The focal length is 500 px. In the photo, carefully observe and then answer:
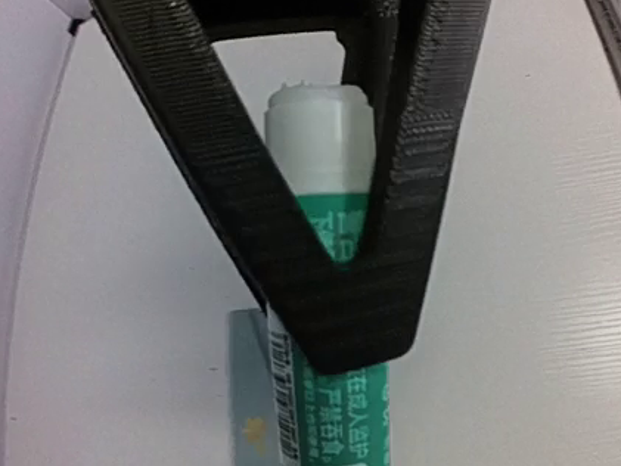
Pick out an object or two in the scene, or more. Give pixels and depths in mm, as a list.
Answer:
- green printed label [326, 450]: 72 mm

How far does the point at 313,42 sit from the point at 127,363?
0.377 m

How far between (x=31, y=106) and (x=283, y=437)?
77.9 centimetres

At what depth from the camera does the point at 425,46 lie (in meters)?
0.062

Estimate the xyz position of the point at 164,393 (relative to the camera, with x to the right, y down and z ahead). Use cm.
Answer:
(-13.7, 14.7, 43.7)

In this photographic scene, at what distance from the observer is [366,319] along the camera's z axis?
2.65 inches

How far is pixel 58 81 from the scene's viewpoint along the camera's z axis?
2.375 feet

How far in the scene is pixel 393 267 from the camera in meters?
0.067

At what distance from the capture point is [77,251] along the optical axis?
551mm

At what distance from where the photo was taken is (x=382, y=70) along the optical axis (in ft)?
0.307

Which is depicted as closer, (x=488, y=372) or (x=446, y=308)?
(x=488, y=372)

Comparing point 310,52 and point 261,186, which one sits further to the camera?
point 310,52

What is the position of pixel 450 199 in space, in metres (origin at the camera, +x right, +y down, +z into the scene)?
(0.110, -0.026, 0.383)

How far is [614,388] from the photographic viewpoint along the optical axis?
0.288 metres

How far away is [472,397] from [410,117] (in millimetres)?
312

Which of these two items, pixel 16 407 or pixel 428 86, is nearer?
pixel 428 86

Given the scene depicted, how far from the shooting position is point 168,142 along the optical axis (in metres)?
0.059

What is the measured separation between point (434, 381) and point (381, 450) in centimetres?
28.9
